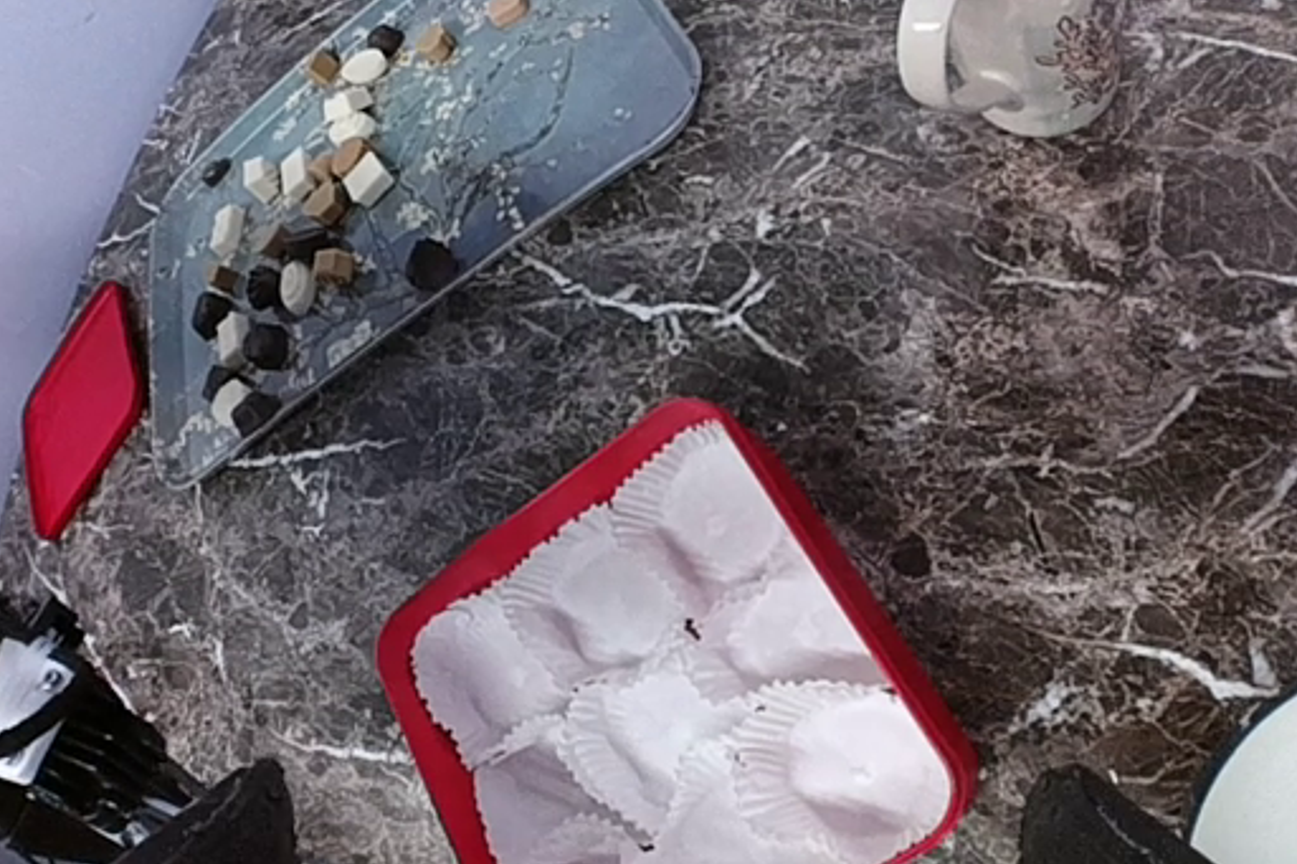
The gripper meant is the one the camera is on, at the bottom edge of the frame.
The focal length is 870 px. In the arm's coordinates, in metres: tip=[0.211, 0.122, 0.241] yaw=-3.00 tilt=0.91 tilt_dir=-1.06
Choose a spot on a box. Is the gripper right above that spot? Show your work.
Box: pixel (414, 654)
Going straight down, the gripper lands at: (921, 749)
Error right in the picture ≈ -0.213 m
Error up in the picture ≈ 0.039 m
Picture right, in the arm's axes = (cos(yaw), sin(yaw)) = (cos(-3.00), sin(-3.00)) = (-0.990, -0.141)
Picture up, in the arm's axes = (-sin(yaw), cos(yaw)) = (0.141, -0.990)
Move = error right · picture right + error up · picture up = -0.213 · (-0.990, -0.141) + 0.039 · (0.141, -0.990) = (0.216, -0.009) m
New position = tip + move = (0.211, 0.122) + (0.216, -0.009) = (0.427, 0.113) m
Distance to move = √(0.216² + (-0.009)²) = 0.216 m
Lined up (within 0.02 m)? 0.216 ≥ 0.02, so no
